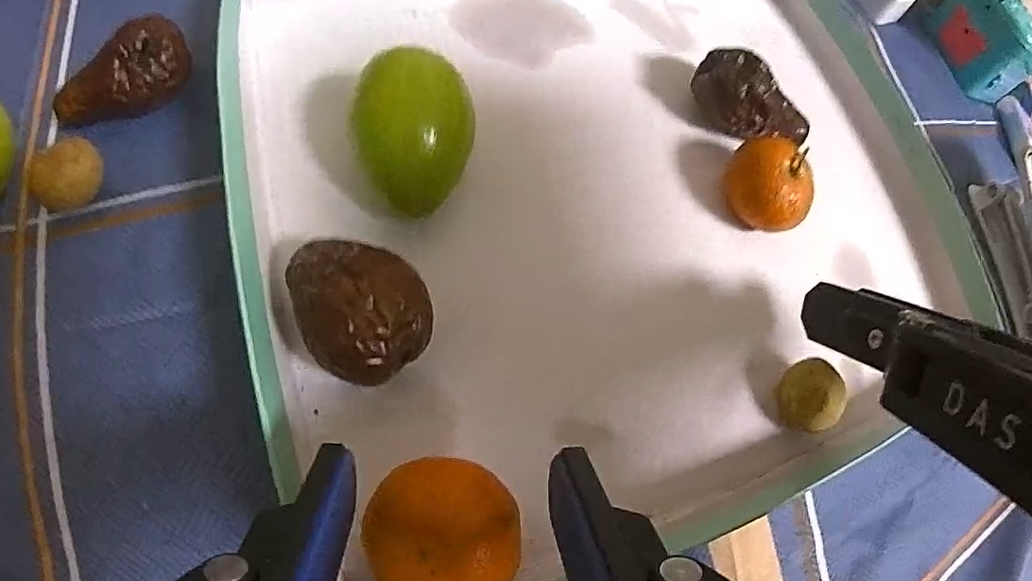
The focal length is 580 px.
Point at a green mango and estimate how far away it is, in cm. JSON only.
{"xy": [412, 128], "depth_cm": 15.4}
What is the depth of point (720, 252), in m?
0.19
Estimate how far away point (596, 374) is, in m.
0.17
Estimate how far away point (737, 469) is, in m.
0.17
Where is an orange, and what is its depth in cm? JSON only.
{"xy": [441, 534], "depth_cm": 11.6}
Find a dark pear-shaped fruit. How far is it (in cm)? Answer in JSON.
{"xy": [128, 82], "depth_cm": 16.5}
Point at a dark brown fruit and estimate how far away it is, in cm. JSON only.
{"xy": [360, 310], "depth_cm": 13.7}
